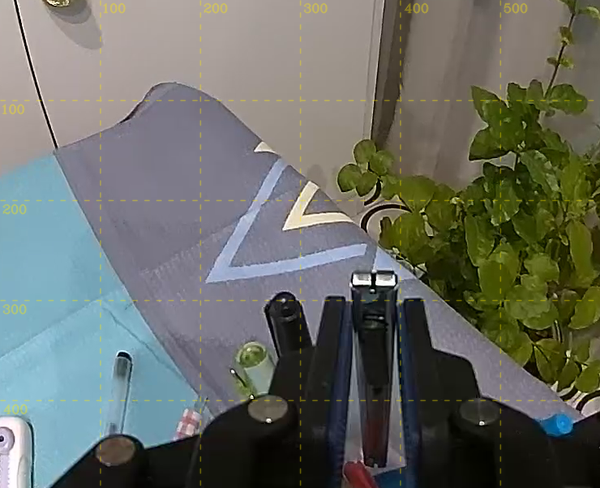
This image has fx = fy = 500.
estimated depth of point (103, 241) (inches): 13.3
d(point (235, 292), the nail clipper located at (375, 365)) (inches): 8.0
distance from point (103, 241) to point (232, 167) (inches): 4.6
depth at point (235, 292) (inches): 12.2
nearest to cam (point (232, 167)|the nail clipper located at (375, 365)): nail clipper located at (375, 365)
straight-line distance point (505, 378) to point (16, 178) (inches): 16.1
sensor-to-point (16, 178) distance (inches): 15.2
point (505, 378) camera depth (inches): 10.3
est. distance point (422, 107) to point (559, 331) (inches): 20.6
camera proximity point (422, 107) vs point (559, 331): point (559, 331)
